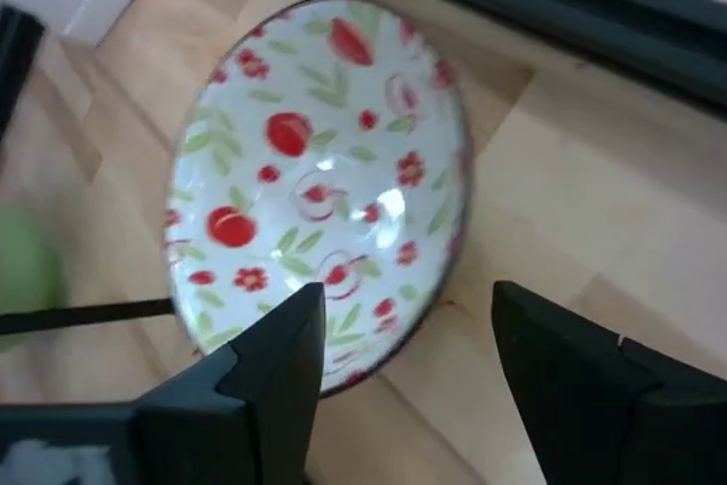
Prompt: Which horizontal and vertical shift centers the end effector on the fruit-patterned bowl at (x=323, y=162) (cm)? Number only. Positive means left and down.
Response: [+3.1, -1.5]

Prompt: Along the gripper's forward direction, how far do the fingertips have left to the fruit-patterned bowl at (x=323, y=162) (cm)? Number only.
Response: 8.9

